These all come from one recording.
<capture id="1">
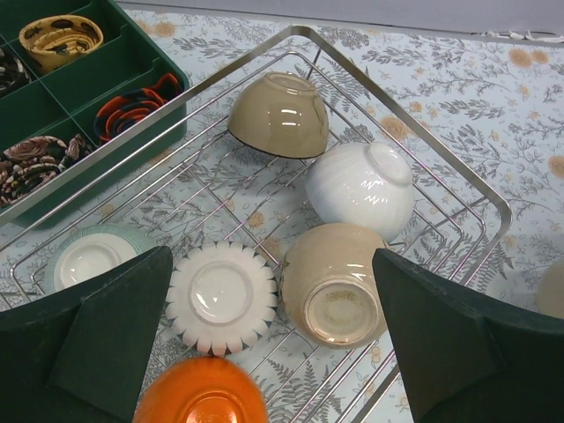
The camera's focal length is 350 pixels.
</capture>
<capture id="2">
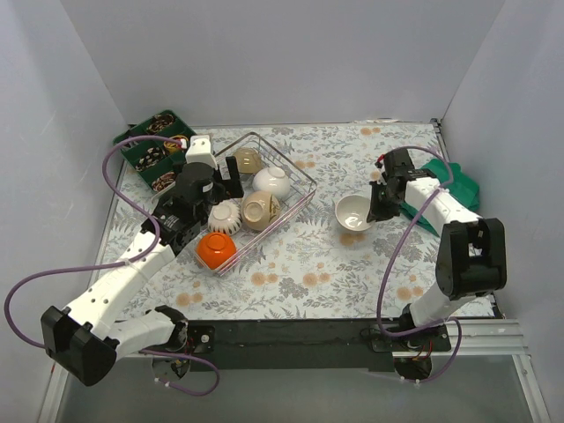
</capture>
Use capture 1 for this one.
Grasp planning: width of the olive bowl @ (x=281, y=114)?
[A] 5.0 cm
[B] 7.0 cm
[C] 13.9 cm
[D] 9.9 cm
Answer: D
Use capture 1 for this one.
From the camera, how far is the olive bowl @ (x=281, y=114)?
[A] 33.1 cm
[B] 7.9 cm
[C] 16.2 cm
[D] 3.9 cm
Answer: A
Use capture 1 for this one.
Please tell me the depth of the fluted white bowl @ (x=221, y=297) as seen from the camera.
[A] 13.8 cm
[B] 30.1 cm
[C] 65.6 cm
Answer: B
